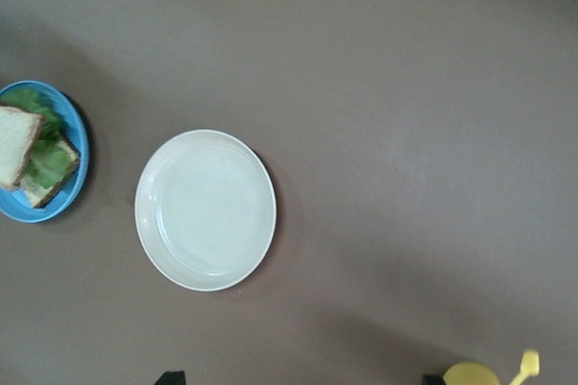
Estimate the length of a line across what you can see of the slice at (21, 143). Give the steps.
Real span ≈ 8.5 cm
Edge pixels: (21, 110), (21, 177)
Apparent span = 177 − 110 = 67 px
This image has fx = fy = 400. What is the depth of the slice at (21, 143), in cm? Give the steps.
Depth = focal length × real span ÷ apparent span = 400 × 8.5 ÷ 67 = 50.7 cm
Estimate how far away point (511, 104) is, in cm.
41.5
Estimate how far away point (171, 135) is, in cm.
52.4
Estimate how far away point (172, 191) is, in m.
0.518
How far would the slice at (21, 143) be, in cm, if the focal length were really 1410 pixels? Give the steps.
Depth = focal length × real span ÷ apparent span = 1410 × 8.5 ÷ 67 = 178.9 cm
